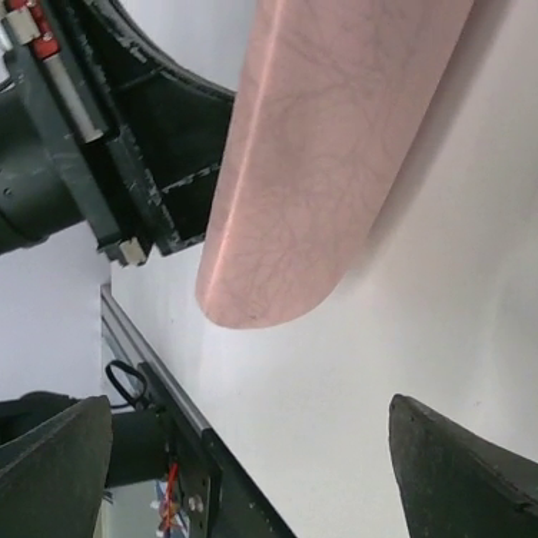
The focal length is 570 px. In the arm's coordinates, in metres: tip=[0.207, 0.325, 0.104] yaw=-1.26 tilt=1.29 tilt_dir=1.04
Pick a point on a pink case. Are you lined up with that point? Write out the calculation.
Pink case: pixel (339, 79)
Going straight down, the gripper lands at: (511, 366)
Error right in the image ≈ -0.004 m
Error up in the image ≈ 0.085 m
Image right, in the arm's axes = (cos(yaw), sin(yaw)) = (cos(-1.26), sin(-1.26)) = (0.306, -0.952)
Image up, in the arm's axes = (-sin(yaw), cos(yaw)) = (0.952, 0.306)
Move = error right × image right + error up × image up = -0.004 × (0.306, -0.952) + 0.085 × (0.952, 0.306) = (0.080, 0.030) m
New position = tip + move = (0.207, 0.325) + (0.080, 0.030) = (0.287, 0.355) m
Length of the move = √(0.080² + 0.030²) = 0.085 m
Lined up (within 0.02 m)? 0.085 ≥ 0.02, so no
